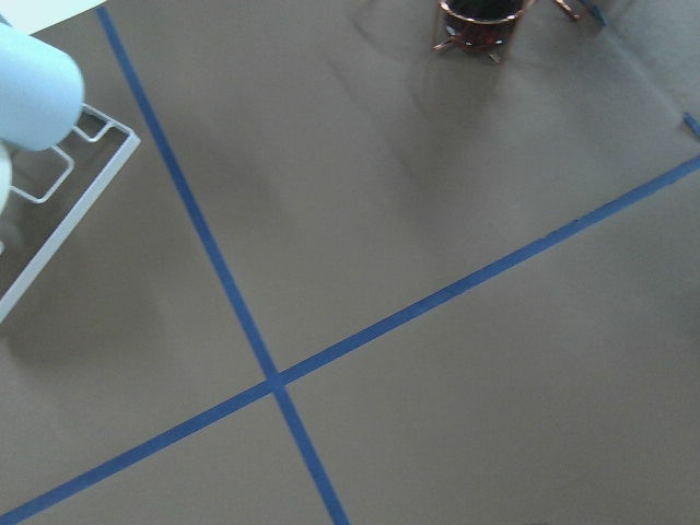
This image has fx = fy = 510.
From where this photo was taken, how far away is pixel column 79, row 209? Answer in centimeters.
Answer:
Close to 43.2 centimeters.
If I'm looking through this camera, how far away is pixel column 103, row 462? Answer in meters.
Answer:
The depth is 0.372 meters.
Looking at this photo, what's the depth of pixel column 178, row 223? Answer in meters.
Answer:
Roughly 0.424 meters.
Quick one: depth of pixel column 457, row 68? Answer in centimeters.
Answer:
That's 46.0 centimeters.
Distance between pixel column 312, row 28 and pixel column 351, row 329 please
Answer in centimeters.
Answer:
roughly 29.3 centimeters
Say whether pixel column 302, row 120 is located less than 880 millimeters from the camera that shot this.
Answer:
Yes
